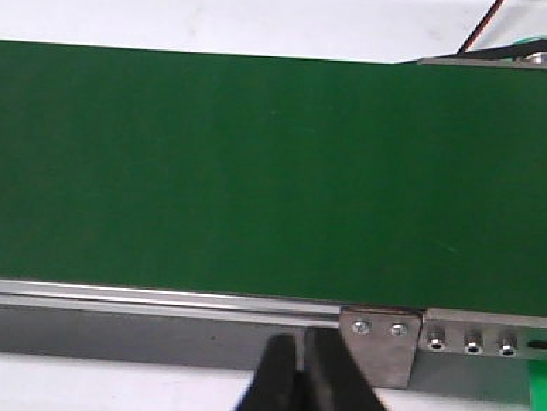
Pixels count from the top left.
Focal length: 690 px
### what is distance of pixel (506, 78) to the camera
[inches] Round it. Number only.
14

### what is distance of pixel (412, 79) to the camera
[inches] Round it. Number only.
14

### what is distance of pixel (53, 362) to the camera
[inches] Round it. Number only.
14

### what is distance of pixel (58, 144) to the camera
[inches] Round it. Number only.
13

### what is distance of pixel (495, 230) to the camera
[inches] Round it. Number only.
12

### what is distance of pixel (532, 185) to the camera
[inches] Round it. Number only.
12

